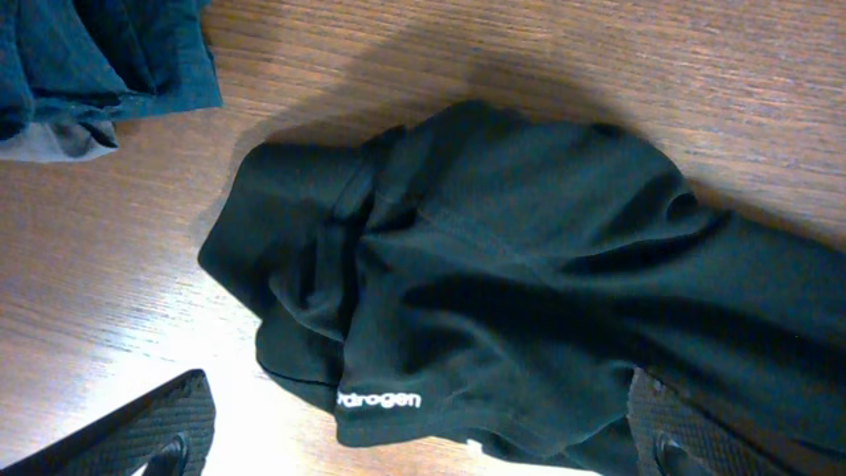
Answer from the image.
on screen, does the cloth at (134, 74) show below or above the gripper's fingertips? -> The cloth at (134, 74) appears above the gripper's fingertips in the 2D image.
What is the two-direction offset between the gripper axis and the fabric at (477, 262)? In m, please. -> Move the gripper 0.027 m right and 0.031 m down.
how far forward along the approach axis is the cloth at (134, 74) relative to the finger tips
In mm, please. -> About 126 mm along the axis.
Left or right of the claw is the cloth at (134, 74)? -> Should be left.
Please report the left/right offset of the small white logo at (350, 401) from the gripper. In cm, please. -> Should be 3.6 cm left.
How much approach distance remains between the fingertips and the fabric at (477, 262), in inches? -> Approx. 4.5 in.
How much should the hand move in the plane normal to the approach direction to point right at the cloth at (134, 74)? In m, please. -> Aligning the claw with the cloth at (134, 74) in the gripper's frame takes 0.126 m left and 0.055 m up.
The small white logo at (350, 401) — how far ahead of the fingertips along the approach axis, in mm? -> About 86 mm along the axis.
